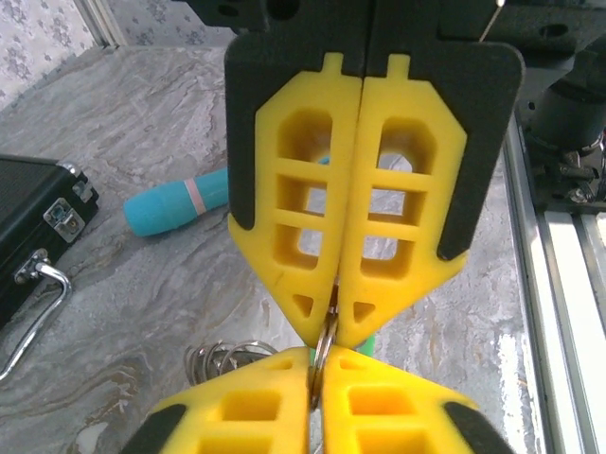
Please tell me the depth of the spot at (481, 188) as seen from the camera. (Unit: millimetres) It's about 69 millimetres away.
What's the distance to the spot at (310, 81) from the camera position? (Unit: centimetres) The depth is 6.8 centimetres.
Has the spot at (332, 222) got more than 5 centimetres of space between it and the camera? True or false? true
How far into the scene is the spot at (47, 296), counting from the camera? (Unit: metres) About 0.338 metres from the camera.
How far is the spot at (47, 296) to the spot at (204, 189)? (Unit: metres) Around 0.173 metres, point to point.
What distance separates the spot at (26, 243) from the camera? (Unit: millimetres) Close to 323 millimetres.
